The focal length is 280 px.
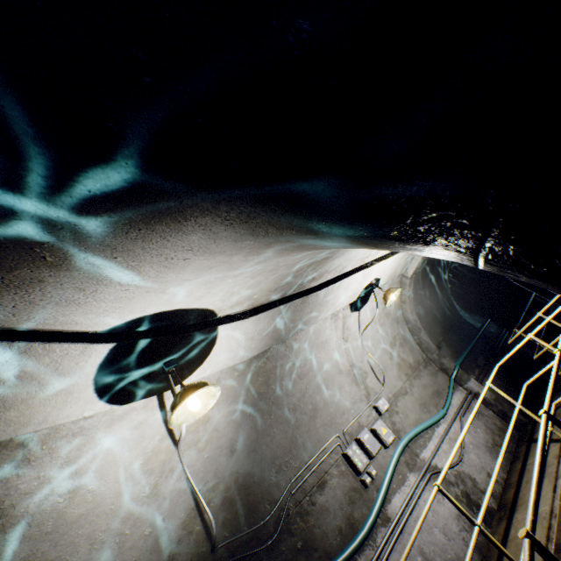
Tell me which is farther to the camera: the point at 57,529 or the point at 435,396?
the point at 435,396

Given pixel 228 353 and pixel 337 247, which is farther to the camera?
pixel 228 353

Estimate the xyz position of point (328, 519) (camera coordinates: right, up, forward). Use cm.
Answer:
(69, -347, 407)

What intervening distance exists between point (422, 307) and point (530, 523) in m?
6.94

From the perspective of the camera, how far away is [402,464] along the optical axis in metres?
5.00

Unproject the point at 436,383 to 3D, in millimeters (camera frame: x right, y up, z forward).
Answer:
(3696, -2433, 6625)

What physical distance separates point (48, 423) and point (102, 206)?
198 centimetres

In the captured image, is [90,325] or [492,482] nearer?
[90,325]

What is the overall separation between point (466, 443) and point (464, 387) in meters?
1.45

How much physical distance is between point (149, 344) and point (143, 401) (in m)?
0.92

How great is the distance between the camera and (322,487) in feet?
14.2

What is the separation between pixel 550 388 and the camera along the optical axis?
272 centimetres

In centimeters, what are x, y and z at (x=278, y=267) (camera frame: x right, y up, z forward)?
(-2, 11, 244)

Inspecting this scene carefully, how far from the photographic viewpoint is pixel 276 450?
14.1 feet

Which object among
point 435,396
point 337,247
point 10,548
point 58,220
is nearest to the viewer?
point 58,220

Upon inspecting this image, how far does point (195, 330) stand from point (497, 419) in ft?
23.6

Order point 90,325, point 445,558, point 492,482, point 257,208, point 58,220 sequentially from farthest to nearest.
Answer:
point 445,558 > point 492,482 > point 90,325 > point 58,220 > point 257,208

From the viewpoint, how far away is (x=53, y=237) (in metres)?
1.20

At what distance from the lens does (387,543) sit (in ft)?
13.3

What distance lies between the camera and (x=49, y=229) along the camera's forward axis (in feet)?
3.77

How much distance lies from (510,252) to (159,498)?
3864 millimetres

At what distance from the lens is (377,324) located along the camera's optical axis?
6535 mm

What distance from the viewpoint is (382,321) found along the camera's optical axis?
21.9ft
